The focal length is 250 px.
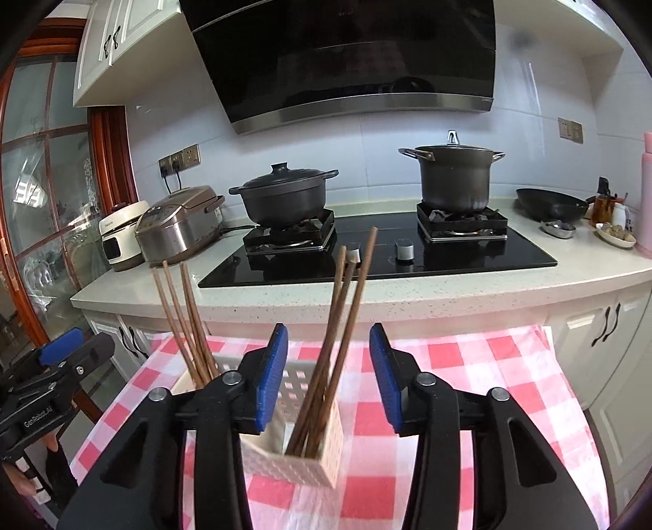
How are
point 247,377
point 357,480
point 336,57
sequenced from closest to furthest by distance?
point 247,377, point 357,480, point 336,57

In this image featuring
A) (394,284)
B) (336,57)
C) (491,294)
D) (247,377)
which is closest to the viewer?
(247,377)

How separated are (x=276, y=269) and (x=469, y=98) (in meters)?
0.800

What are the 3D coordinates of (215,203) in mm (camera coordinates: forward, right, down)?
(836, -400, -224)

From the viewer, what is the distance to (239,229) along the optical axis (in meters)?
0.957

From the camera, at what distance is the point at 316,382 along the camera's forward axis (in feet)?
0.639

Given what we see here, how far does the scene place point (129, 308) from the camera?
516 millimetres

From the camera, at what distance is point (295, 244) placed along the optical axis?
2.044 ft

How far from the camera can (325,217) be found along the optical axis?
67.6 cm

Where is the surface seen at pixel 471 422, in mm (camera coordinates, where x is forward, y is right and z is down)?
(62, 49, 53)

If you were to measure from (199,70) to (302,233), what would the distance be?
3.030 ft

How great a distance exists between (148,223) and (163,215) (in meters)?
0.062

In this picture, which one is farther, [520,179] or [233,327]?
[520,179]

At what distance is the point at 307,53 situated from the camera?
1.786 feet

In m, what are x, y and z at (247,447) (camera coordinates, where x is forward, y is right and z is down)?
(0.164, -0.066, 0.152)

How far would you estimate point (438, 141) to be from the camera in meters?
0.771

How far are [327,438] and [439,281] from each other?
0.319 metres

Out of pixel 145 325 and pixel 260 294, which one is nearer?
pixel 260 294

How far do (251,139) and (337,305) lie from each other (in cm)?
91.0

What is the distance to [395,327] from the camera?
408 millimetres

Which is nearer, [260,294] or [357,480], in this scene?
[357,480]

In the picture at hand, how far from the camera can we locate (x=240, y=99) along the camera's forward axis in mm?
670

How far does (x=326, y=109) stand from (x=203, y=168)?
58.8 cm
